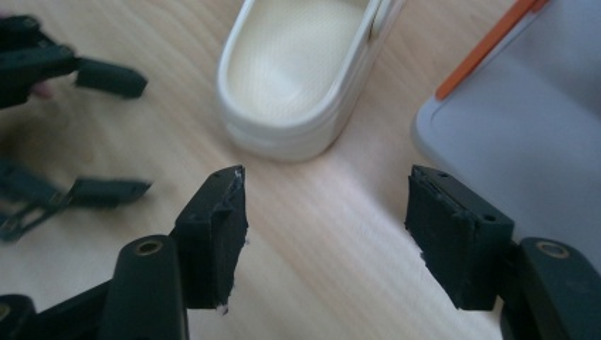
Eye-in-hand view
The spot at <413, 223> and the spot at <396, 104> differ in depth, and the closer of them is the spot at <413, 223>.
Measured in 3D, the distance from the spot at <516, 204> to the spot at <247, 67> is eight inches.
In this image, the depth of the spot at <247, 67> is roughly eight inches.
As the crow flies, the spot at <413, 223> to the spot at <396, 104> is six inches.
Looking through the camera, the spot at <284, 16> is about nine inches away.
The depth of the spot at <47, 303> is eight inches.
